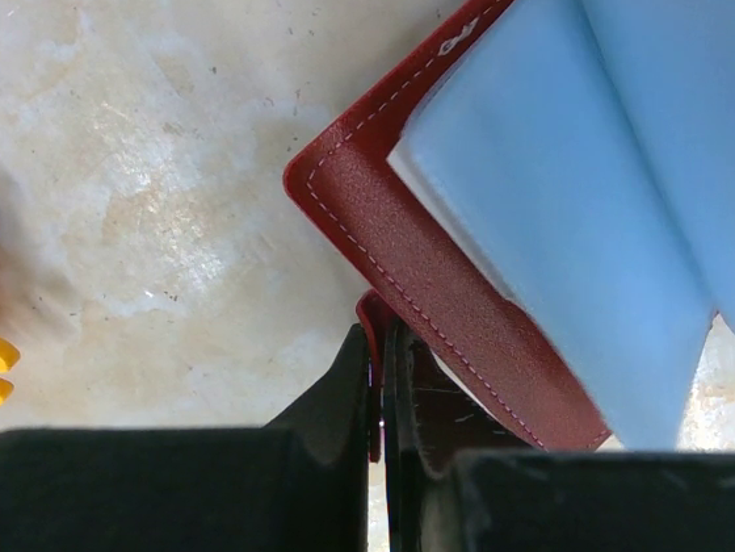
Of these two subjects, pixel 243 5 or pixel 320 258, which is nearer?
pixel 243 5

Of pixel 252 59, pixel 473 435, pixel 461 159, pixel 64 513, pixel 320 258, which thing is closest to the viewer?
pixel 64 513

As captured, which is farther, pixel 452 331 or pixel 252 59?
pixel 452 331

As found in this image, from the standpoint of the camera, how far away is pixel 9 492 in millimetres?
36

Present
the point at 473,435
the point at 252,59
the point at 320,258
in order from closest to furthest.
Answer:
the point at 473,435, the point at 252,59, the point at 320,258

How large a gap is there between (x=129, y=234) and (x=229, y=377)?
0.047 meters

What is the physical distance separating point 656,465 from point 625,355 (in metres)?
0.094

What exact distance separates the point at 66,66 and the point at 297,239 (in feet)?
0.206

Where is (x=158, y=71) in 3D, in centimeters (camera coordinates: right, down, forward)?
(-4.6, -4.5, 12.4)

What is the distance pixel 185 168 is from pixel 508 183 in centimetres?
7.5

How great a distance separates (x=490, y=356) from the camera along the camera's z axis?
0.152 meters

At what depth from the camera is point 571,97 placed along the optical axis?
0.362 feet

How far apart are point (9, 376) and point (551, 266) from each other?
147 mm

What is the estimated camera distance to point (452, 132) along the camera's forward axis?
101mm

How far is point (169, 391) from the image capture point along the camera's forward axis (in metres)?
0.162

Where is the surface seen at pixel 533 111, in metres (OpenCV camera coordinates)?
(0.032, -0.032, 0.107)

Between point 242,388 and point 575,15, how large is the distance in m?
0.125

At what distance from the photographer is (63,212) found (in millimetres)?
138

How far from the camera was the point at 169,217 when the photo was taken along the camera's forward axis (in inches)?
5.46

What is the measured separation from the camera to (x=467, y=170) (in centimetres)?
10.2

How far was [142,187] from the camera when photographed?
13.5 centimetres

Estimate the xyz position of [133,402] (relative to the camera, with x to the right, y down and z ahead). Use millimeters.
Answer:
(-66, 36, 164)

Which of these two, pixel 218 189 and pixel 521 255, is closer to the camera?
pixel 521 255
